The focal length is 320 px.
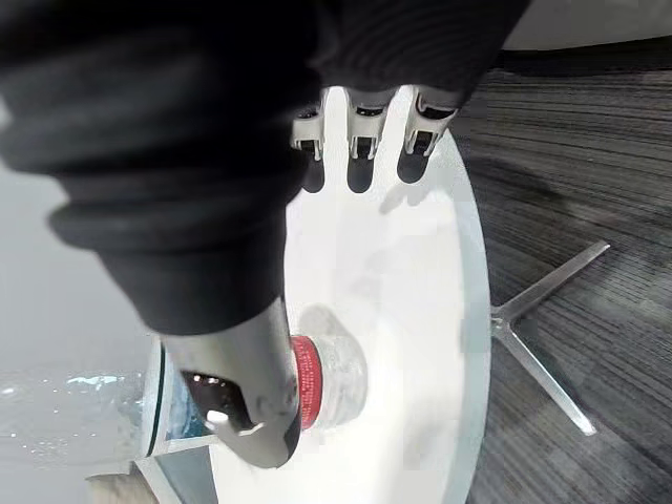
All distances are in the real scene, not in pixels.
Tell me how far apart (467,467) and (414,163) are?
0.440 feet

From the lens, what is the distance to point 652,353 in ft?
1.582

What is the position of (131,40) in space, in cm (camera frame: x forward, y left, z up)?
(3.8, 2.3, 2.7)

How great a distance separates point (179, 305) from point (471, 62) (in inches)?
3.10

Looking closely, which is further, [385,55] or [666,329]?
[666,329]

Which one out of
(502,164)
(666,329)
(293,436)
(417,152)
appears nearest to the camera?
(293,436)

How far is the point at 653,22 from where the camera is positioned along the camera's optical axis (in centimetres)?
34.9

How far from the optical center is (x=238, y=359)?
64 mm

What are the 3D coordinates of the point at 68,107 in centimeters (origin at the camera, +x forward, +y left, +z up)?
(4.1, 3.3, 2.0)

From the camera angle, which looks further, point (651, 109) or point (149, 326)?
point (651, 109)

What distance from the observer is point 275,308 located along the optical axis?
68mm

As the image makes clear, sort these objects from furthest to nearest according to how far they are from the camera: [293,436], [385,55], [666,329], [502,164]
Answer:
[502,164], [666,329], [293,436], [385,55]

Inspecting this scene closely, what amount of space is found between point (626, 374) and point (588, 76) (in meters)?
0.544

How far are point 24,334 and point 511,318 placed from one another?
3.289 feet

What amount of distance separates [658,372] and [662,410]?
2.19 inches

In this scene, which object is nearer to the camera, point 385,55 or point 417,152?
point 385,55

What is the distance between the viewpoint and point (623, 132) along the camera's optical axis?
0.545m

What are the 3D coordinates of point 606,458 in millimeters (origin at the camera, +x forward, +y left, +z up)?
(511, -460, -323)

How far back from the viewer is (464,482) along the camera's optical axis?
5.20 inches

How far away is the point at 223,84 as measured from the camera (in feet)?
0.141

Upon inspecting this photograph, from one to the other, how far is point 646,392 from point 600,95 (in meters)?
0.520

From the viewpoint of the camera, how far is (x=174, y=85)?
0.041 meters

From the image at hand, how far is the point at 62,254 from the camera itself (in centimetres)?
63.8
